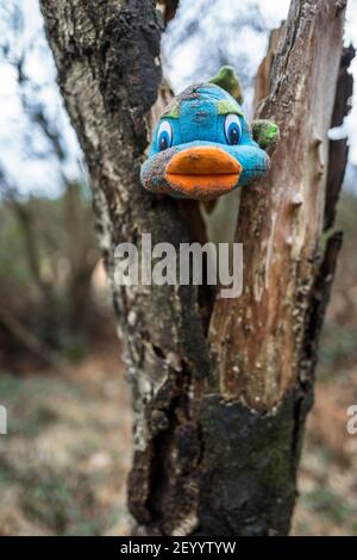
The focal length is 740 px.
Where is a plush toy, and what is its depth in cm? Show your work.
Location: (207, 143)
Endpoints: (148, 190), (243, 113)
Apparent span = √((243 - 148)² + (190 - 113)²) = 122 px
Physical span ≈ 11.5 cm
Distance = focal length × physical span / apparent span = 740 × 11.5 / 122 = 69.8 cm
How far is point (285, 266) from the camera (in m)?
0.837
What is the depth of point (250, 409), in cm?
85.5
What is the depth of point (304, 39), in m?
0.783
